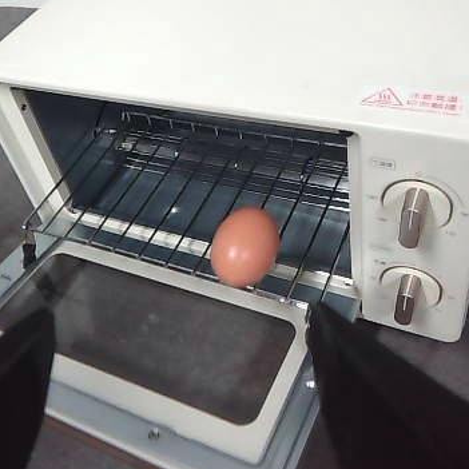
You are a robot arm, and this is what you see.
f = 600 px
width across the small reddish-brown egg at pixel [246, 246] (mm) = 44
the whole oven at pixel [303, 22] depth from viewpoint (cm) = 40.3
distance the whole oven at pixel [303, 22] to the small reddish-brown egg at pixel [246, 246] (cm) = 15.6
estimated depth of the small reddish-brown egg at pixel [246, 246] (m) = 0.410
